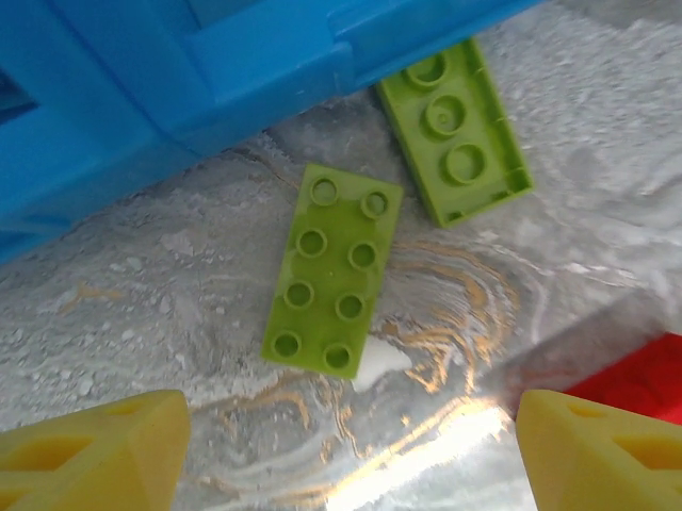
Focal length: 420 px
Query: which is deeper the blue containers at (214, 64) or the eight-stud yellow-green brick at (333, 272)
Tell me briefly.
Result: The eight-stud yellow-green brick, by depth.
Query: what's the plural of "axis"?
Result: The plural of "axis" is "axes".
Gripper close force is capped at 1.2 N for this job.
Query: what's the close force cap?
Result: 1.2 N.
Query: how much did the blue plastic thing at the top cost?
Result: I can't tell its price from a photo.
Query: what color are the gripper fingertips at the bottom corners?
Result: Yellow.
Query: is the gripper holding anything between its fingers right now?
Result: No, there's nothing gripped between the fingers.
